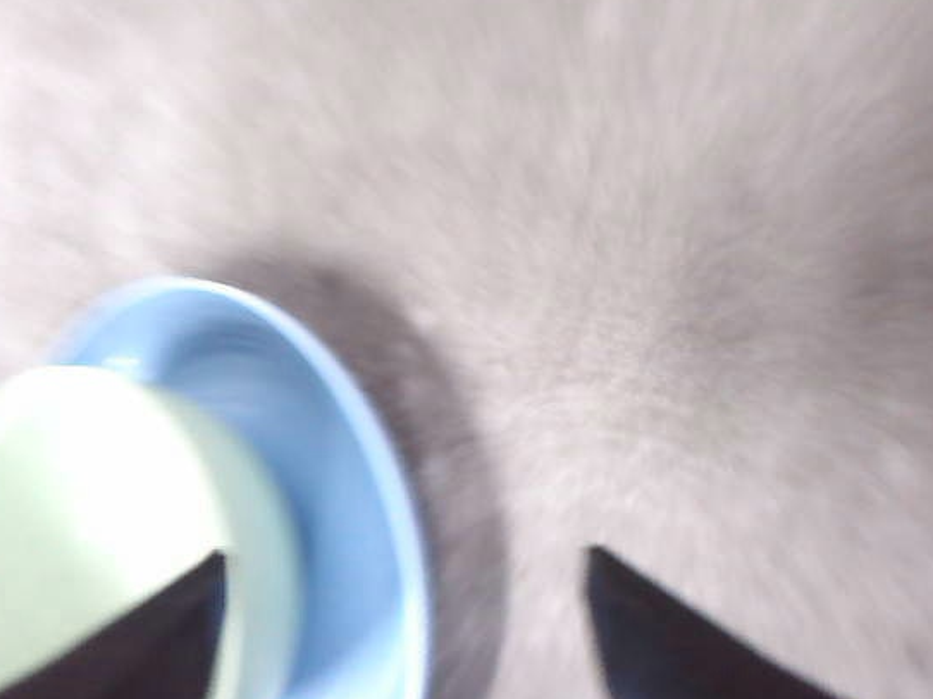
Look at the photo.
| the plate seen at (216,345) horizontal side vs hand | left |
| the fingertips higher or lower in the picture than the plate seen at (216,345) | lower |
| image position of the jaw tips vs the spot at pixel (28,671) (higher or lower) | higher |
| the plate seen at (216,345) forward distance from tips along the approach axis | 0.150 m |
